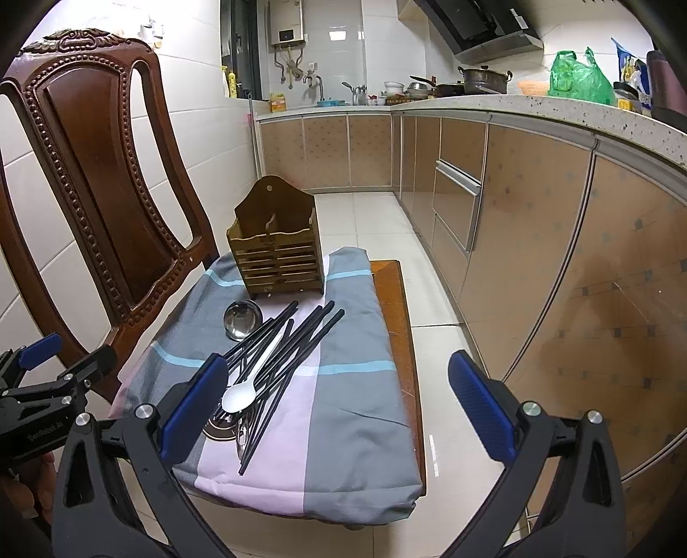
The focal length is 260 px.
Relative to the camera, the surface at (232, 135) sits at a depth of 57.1 inches.
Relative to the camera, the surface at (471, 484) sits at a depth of 17.8 inches.
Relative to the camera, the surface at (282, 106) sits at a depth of 87.4 inches.
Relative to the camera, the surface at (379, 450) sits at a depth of 8.9 inches.
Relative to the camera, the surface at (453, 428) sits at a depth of 23.7 inches.
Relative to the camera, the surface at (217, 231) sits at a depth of 54.1 inches.
